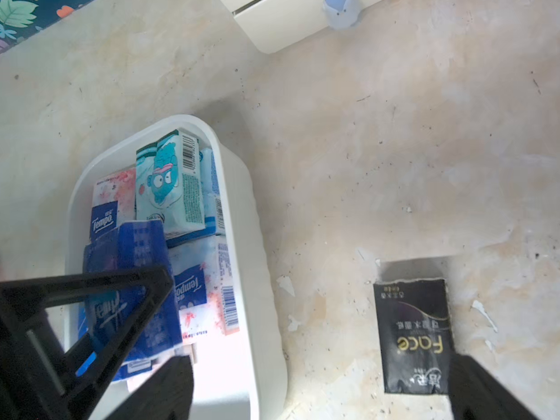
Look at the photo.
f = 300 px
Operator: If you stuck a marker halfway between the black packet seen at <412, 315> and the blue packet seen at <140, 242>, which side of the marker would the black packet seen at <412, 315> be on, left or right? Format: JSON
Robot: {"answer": "right"}
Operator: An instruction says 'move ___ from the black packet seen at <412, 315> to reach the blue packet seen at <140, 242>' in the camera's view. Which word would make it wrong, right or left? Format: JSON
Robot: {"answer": "right"}
